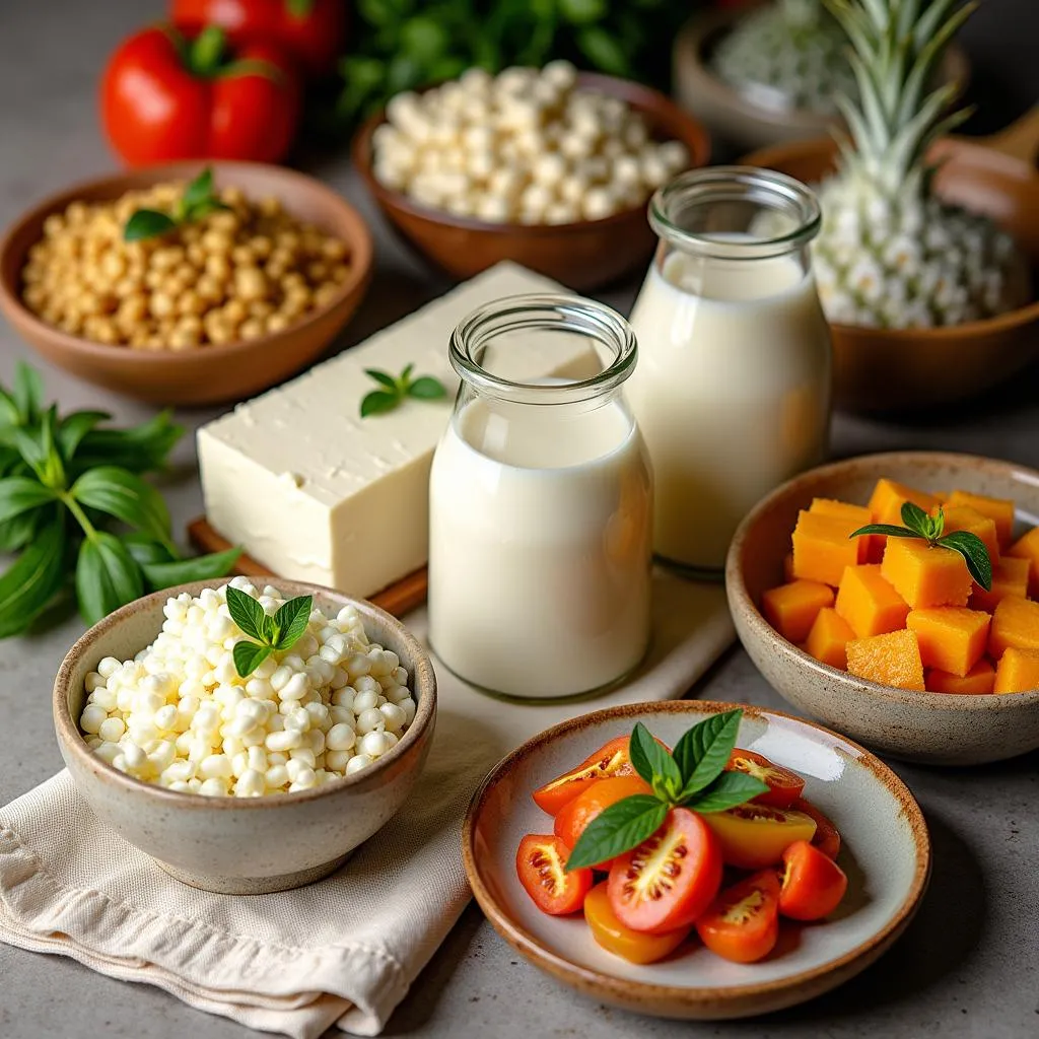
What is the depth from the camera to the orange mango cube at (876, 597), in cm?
70.0
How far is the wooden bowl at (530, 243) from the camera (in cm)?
92.3
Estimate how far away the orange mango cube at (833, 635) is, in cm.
70.8
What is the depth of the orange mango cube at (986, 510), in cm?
74.2
